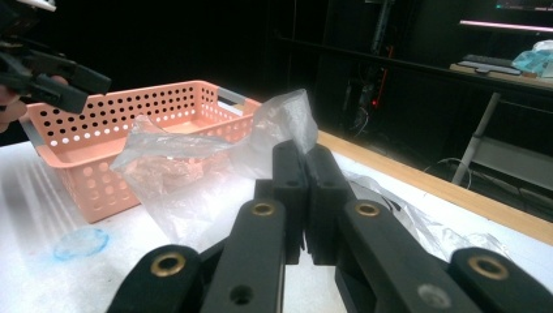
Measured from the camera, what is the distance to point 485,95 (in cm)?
141.3

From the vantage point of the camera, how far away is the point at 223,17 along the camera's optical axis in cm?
141.6

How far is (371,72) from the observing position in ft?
6.396

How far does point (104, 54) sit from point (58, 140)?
77.7cm

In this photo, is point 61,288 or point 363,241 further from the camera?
point 61,288

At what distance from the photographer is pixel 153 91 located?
50.8 cm

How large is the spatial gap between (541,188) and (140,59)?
1.961 meters

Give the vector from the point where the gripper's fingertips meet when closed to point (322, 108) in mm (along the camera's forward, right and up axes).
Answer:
(1485, 255, 274)

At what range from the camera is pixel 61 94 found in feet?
0.845

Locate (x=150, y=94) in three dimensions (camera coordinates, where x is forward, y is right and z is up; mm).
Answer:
(505, -224, 111)

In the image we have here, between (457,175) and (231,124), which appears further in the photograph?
(457,175)

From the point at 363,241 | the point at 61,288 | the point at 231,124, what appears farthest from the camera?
the point at 231,124

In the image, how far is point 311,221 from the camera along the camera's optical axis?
0.082m

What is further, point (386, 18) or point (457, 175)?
point (386, 18)

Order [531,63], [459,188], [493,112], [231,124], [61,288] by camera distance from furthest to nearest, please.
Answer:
[493,112] → [531,63] → [459,188] → [231,124] → [61,288]

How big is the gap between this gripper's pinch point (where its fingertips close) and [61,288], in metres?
0.260

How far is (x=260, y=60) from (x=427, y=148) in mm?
1135

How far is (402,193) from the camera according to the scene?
41.0 cm

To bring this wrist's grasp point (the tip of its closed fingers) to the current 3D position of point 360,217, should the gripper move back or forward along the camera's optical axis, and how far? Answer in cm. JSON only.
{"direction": "back", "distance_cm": 4.4}

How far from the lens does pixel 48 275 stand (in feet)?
0.839

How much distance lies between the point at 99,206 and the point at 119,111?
220 millimetres

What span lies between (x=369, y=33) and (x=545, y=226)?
177.2 centimetres

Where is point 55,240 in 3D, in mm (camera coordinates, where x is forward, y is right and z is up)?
(292, -229, -88)

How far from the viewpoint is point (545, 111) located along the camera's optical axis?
4.107 ft

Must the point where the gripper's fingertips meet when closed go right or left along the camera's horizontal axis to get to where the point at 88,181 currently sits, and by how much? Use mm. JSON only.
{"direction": "left", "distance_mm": 202}

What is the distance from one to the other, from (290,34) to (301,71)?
19.5cm

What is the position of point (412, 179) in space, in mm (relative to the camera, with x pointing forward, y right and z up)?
(468, 227, -38)
